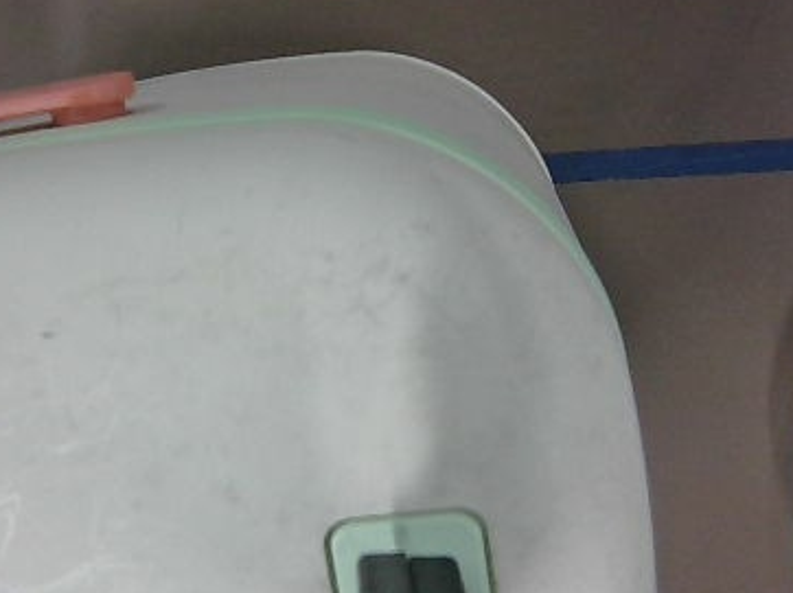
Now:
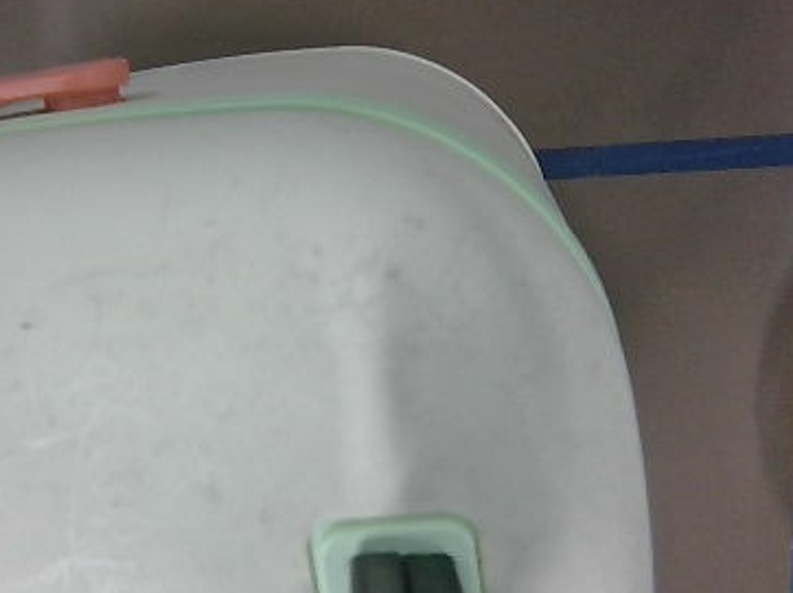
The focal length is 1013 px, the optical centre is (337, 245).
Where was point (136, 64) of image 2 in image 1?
[148, 71]
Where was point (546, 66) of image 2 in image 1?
[560, 71]
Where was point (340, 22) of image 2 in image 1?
[354, 27]
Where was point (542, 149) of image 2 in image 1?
[554, 154]
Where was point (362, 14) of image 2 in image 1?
[376, 18]
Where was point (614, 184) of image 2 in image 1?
[628, 189]
